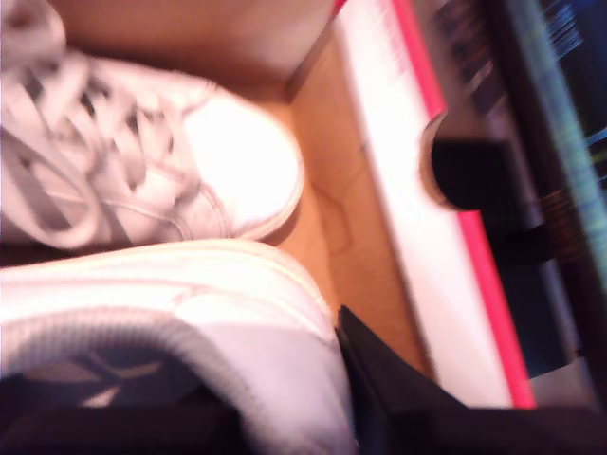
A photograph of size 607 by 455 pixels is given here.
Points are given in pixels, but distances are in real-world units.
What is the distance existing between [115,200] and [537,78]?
0.627 feet

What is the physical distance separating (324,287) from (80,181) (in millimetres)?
151

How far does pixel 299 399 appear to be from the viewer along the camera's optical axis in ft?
0.25

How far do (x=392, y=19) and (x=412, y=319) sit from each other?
0.13 metres

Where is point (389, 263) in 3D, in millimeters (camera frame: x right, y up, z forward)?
(38, -17, 204)

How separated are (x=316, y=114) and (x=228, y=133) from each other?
0.07 metres

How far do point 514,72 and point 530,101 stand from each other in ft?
0.06

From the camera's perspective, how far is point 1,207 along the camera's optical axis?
0.13 m

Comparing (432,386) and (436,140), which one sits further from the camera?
(436,140)

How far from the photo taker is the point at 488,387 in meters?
0.16

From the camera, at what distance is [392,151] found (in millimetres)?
197

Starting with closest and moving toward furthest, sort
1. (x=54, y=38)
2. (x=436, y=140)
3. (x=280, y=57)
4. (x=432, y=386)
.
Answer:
1. (x=432, y=386)
2. (x=54, y=38)
3. (x=436, y=140)
4. (x=280, y=57)

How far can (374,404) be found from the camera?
0.276ft

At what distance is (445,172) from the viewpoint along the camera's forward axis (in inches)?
7.46

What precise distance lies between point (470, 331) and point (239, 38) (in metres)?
0.17

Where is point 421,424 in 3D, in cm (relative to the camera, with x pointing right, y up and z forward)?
(1.6, -2.7, 6.0)

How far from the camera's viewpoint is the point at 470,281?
0.536ft

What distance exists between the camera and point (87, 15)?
18.1 centimetres

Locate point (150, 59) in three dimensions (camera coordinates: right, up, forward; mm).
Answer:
(-80, 85, 218)

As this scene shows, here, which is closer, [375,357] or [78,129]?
[375,357]

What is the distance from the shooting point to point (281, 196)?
0.694 feet

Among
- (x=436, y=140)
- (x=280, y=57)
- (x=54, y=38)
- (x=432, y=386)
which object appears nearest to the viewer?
(x=432, y=386)

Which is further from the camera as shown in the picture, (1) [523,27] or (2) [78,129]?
(1) [523,27]
